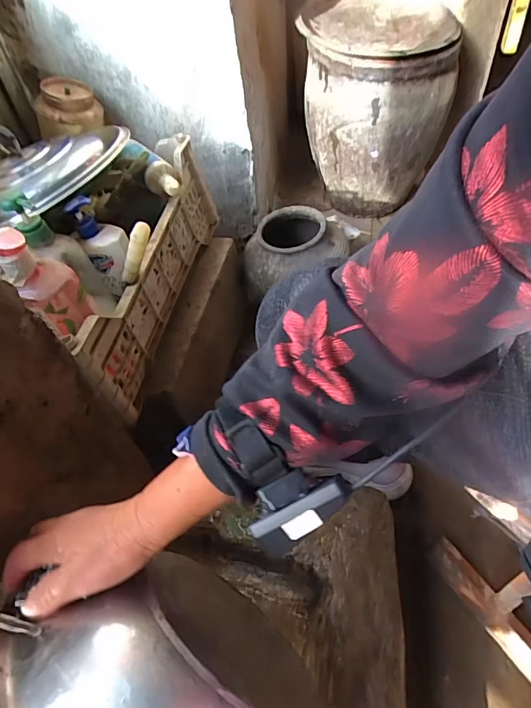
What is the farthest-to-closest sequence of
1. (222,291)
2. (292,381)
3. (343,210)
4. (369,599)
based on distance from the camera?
(343,210) > (222,291) > (369,599) > (292,381)

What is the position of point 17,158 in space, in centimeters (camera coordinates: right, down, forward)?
(-38.9, -30.5, 70.7)

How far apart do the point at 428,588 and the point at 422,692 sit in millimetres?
136

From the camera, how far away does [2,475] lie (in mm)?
343

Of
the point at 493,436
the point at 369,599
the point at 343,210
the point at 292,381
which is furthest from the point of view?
the point at 343,210

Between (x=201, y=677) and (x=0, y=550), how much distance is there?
0.653ft

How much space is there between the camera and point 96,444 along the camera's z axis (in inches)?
18.10

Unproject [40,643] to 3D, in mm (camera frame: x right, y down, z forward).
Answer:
(-149, 193, 279)

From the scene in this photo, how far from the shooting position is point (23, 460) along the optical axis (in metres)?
0.365

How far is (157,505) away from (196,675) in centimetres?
10.7

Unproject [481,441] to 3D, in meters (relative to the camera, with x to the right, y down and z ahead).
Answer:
(0.171, 0.070, 0.333)

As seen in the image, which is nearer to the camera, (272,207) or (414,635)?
(414,635)

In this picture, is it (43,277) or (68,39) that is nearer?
(43,277)

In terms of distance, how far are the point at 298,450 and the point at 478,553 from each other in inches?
21.86

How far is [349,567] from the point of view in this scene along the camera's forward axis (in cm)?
51.2

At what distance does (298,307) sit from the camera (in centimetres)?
27.5

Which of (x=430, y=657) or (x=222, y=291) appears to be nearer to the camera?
(x=430, y=657)

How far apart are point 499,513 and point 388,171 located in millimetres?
832

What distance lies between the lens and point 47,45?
0.864m

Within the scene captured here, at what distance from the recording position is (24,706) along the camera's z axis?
24.5 cm

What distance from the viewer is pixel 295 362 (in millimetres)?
268

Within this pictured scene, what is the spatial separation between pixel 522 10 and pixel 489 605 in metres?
1.174

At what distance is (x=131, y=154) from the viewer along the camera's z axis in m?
0.842
